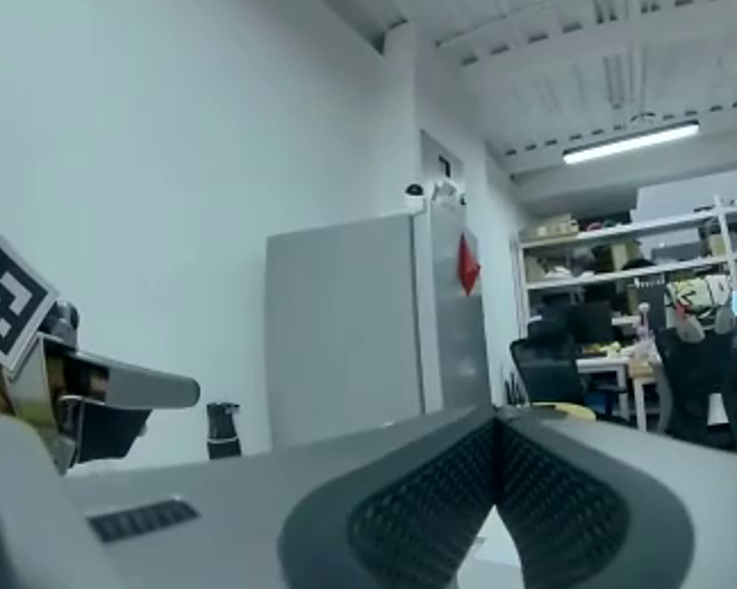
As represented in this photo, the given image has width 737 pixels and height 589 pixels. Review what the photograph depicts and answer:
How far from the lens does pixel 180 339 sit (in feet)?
3.227

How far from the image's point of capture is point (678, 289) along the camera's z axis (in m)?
1.115

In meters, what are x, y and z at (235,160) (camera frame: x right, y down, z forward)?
(-0.460, -0.423, 1.129)

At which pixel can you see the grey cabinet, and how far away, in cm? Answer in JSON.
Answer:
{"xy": [349, 333], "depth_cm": 90.7}

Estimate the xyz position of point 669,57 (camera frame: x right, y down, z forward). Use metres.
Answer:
(2.052, -1.709, 1.438)

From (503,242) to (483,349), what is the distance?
2235 millimetres

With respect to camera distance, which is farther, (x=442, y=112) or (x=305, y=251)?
(x=442, y=112)

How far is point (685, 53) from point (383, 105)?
2258 millimetres

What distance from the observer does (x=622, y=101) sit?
2071 mm

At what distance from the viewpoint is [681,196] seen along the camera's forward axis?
9.477 ft

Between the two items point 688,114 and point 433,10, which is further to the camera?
point 688,114

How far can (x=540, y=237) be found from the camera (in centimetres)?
300.4

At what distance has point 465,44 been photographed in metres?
1.816

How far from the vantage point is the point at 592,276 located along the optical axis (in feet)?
8.775

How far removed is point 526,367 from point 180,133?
7.148ft

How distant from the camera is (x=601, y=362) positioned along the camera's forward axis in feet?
7.105

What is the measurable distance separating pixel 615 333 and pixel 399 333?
8.920ft

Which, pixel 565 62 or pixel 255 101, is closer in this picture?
pixel 255 101
